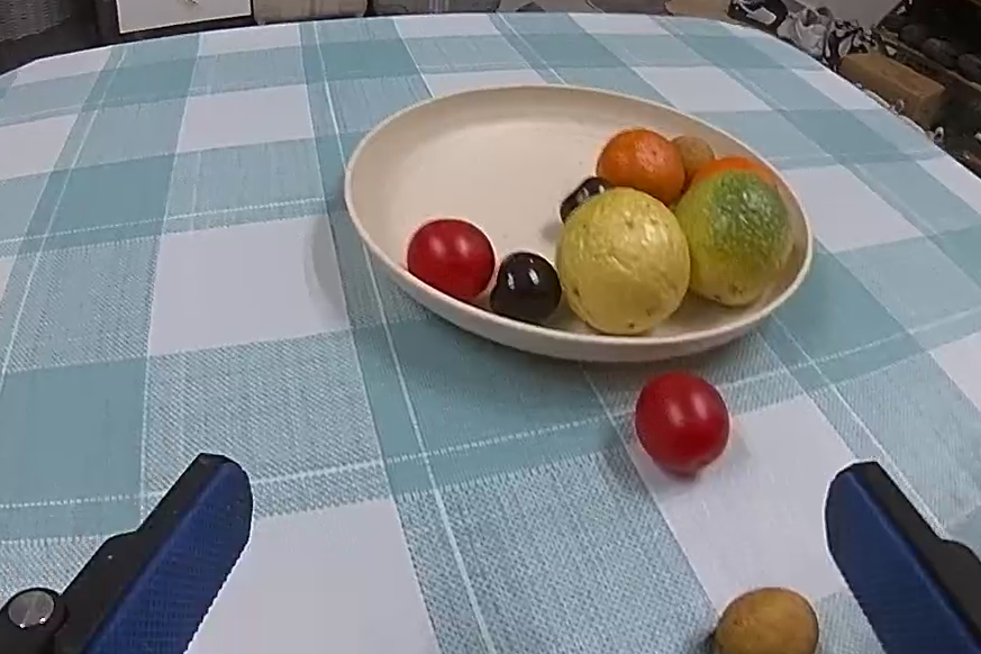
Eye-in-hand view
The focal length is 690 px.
To pick up the loose red tomato, how wide is it across (cm)? Roughly is fine.
3 cm
How much is the distance from the yellow fruit at [625, 261] to the green-orange fruit at [734, 233]?
A) 5 cm
B) 3 cm
C) 7 cm
D) 2 cm
A
Would you say the green-orange fruit at [734, 233] or the cream plate is farther from the camera?
A) the cream plate
B) the green-orange fruit
A
Tell me how far into the scene the loose red tomato sits, measured from the camera.
A) 38 cm
B) 19 cm
B
Which one's further back, the table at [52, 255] or the small brown fruit at [765, 634]?
A) the small brown fruit
B) the table
B
